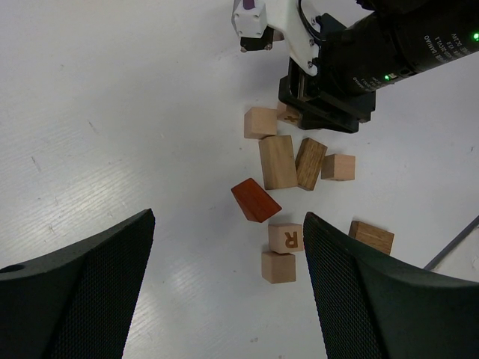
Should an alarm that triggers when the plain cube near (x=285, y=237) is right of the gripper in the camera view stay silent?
no
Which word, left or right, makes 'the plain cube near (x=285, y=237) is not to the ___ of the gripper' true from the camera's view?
left
